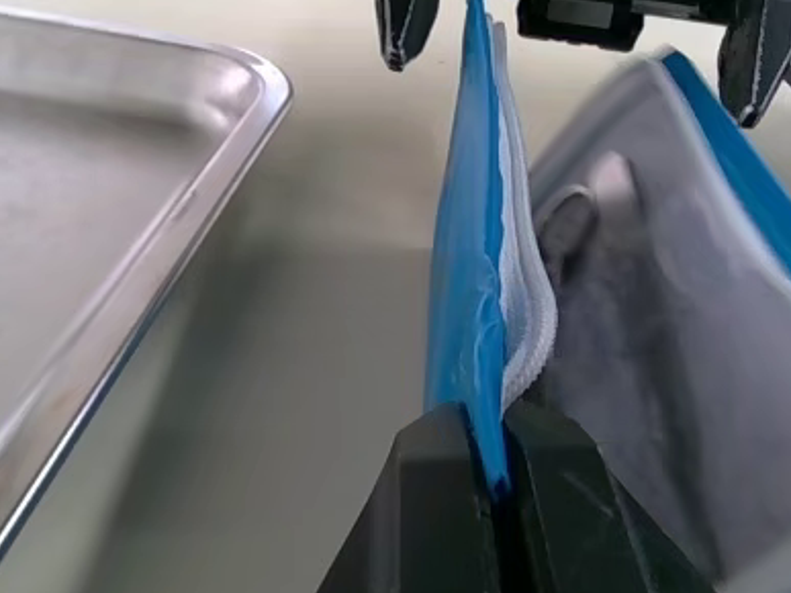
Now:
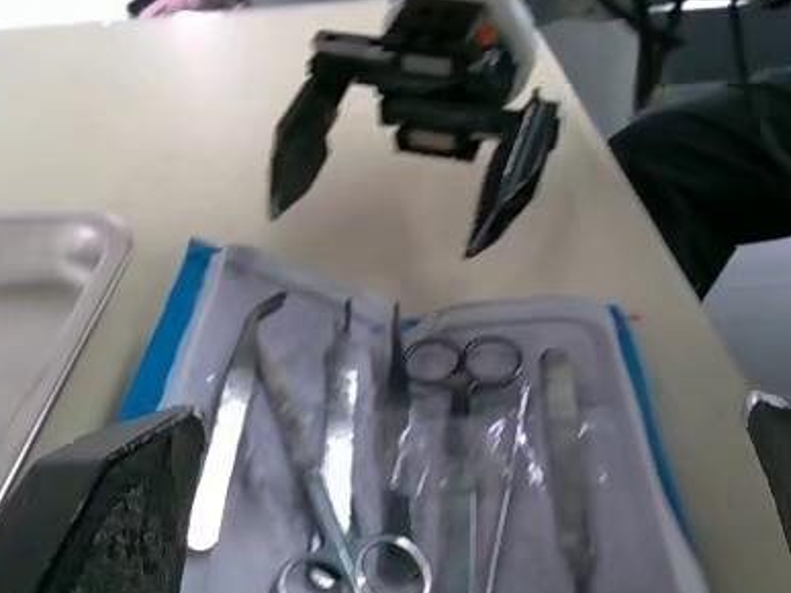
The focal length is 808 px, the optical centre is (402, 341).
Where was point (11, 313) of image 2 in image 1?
[129, 144]
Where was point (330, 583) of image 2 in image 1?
hidden
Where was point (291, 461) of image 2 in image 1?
hidden
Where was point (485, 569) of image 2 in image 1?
hidden
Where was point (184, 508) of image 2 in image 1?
on the gripper
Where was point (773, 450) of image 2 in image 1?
on the gripper
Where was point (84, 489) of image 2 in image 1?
on the gripper
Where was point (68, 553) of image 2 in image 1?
on the gripper
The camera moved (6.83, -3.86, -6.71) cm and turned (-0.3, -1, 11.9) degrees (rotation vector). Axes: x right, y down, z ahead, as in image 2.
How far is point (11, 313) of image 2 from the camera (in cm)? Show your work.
Same point in image 1: (129, 144)
Lens distortion: small
Without the rotation = (129, 144) rotated by (0.3, 1, -11.9) degrees = (109, 200)
Shift in y = 200 − 313 = -113 px
Pixels from centre = 200 − 341 = -141 px
Depth = (focal length × move down − pixels from centre × move ahead) ÷ shift = (808 × (-3.86) − (-141) × (-6.71)) ÷ (-113) = (-3118.88 − 946.11) ÷ (-113) = -4064.99 ÷ (-113) = 36.0 cm
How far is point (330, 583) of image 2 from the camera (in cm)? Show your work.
Same point in image 1: hidden, so can't triangulate
Depth ≈ 23.0 cm
